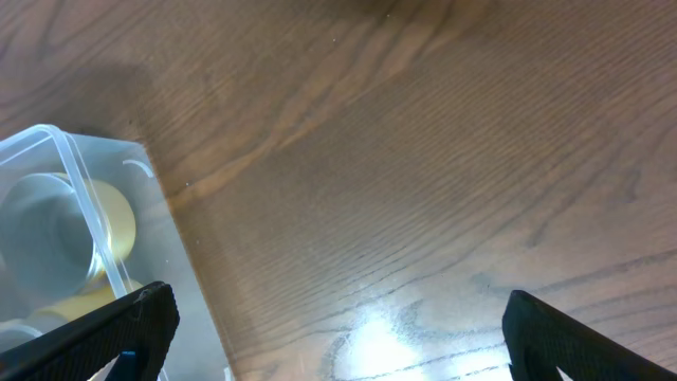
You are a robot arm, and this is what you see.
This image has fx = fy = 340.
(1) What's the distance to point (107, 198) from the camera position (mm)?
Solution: 288 mm.
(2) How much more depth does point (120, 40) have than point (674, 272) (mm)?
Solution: 100 mm.
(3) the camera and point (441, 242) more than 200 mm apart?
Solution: Yes.
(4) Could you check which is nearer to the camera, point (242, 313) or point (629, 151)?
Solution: Point (629, 151).
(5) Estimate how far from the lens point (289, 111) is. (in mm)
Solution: 317 mm.
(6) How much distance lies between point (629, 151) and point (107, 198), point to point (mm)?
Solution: 417 mm.
